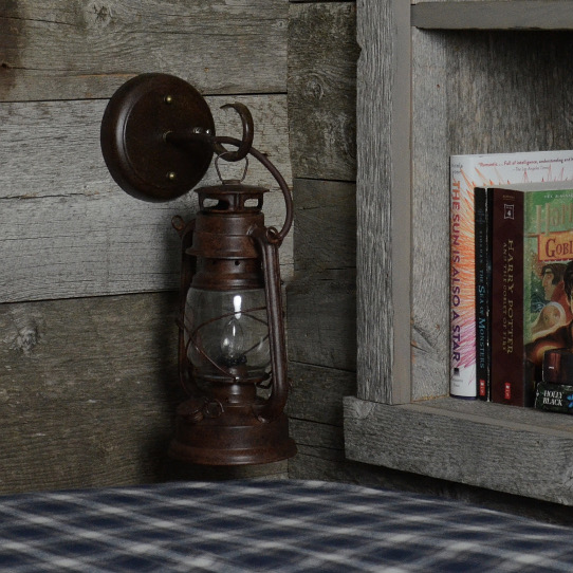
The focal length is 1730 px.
> camera to the green book cover at [561, 273] distance pls
Give it in centimeters.
Roughly 153 centimetres.
> camera to the round metal wall plate at [147, 136] distance pls
Give it in centimeters.
Roughly 153 centimetres.
> camera to the rusty lantern at [213, 271] distance pls
Give it in centimeters.
Roughly 147 centimetres.
> camera to the hardcover book at [465, 242] distance pls
Give it in centimeters.
Roughly 155 centimetres.
> Check the length of the rusty lantern at [213, 271]. Give it in centimeters.
34 centimetres end to end.
> Quick check: width of the round metal wall plate at [147, 136], in centimeters?
Approximately 11 centimetres.
> What is the distance between the green book cover at [561, 273] and the hardcover book at [465, 242], measured point to point, in centimeters?
Roughly 9 centimetres in a straight line.
